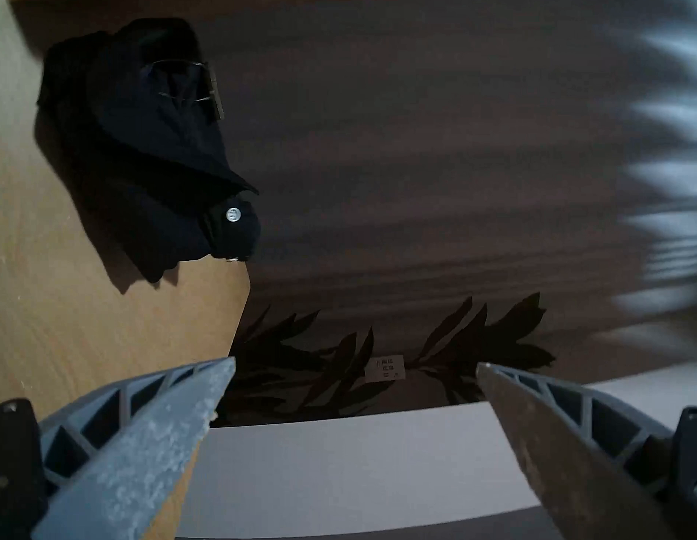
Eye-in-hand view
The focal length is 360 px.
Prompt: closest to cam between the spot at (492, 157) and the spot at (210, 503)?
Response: the spot at (210, 503)

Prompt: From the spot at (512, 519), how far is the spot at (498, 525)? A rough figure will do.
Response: about 27 millimeters

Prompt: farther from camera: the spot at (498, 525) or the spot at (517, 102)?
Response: the spot at (517, 102)

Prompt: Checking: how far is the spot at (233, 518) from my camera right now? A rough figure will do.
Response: about 622 millimeters

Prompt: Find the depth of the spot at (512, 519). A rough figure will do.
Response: about 584 millimeters

